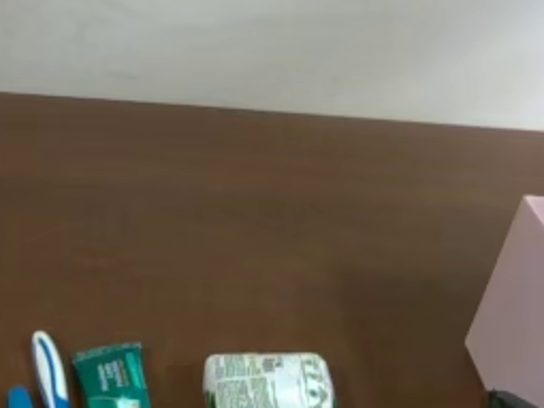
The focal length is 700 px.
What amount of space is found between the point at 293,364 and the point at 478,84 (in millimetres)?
415

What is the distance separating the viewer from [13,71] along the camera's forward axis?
0.595 meters

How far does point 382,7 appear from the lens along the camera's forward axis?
604 mm

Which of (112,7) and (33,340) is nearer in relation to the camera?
(33,340)

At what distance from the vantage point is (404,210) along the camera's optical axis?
517 mm

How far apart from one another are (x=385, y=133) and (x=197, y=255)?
0.873 ft

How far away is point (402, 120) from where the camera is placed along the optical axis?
2.172 feet

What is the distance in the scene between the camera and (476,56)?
637mm

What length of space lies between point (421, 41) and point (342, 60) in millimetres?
67

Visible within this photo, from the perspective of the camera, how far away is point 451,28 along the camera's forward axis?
24.47 inches

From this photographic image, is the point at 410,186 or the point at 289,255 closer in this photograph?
the point at 289,255

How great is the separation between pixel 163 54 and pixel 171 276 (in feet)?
0.875

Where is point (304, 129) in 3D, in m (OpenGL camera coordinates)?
(0.025, 0.065, -0.615)

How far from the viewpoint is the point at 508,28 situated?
2.058ft

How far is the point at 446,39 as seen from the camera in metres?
0.626

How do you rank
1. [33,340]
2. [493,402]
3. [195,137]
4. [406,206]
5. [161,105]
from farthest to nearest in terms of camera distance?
1. [161,105]
2. [195,137]
3. [406,206]
4. [33,340]
5. [493,402]

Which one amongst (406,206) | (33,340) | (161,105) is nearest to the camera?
(33,340)

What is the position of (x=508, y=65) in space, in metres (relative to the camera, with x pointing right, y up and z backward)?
(0.201, 0.121, -0.644)

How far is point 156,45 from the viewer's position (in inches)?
23.58

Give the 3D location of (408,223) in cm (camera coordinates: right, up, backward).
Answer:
(9.0, -1.3, -50.0)

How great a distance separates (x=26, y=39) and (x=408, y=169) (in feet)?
1.117

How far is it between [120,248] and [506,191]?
0.999 feet

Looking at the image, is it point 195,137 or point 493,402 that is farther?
point 195,137
